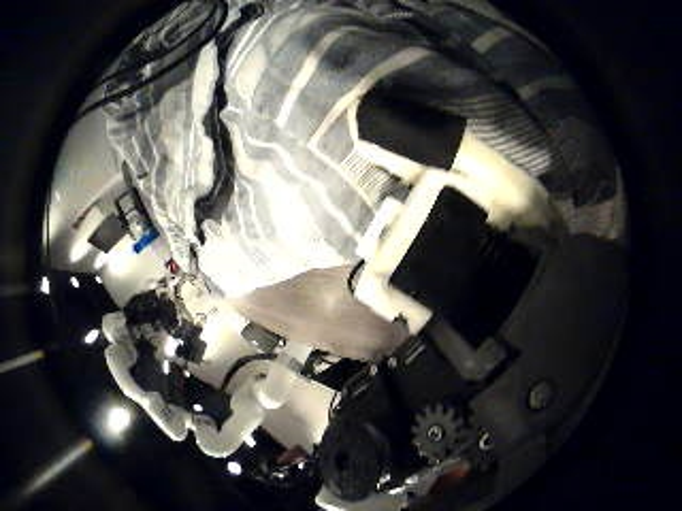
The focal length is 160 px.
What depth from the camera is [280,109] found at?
69mm

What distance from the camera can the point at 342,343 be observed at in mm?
265

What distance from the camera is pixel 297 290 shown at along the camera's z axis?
0.641ft

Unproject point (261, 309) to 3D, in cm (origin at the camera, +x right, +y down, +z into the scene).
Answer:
(-18.1, 14.3, 35.9)

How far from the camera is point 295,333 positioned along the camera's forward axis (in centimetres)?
36.0

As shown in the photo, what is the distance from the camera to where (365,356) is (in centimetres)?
26.8

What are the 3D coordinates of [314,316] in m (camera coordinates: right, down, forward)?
(-0.031, 0.096, 0.227)

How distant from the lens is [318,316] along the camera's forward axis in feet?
0.72

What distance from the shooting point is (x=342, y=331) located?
8.74 inches

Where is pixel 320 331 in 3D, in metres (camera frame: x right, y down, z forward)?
(-0.026, 0.139, 0.262)

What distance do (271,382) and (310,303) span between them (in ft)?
1.49

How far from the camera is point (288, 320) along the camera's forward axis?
307 millimetres

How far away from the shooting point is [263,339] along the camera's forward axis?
5.102 feet
